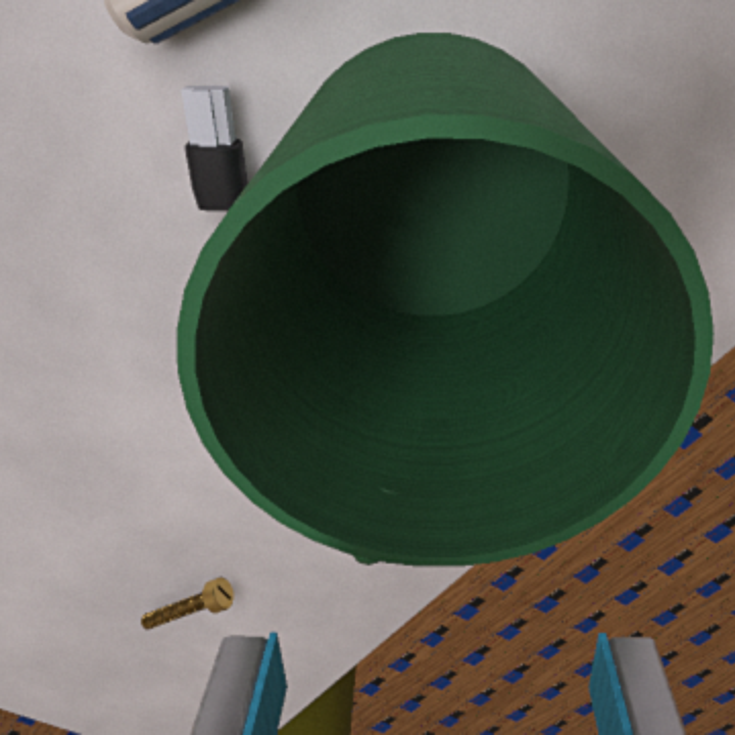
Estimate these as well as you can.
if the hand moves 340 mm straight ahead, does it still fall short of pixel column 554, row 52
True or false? False.
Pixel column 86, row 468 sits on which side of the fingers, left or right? left
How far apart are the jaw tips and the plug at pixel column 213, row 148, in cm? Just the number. 15.2
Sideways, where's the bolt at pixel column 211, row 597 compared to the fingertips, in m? left by 0.102
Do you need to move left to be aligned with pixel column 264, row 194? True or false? True.
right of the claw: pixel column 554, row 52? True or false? True.
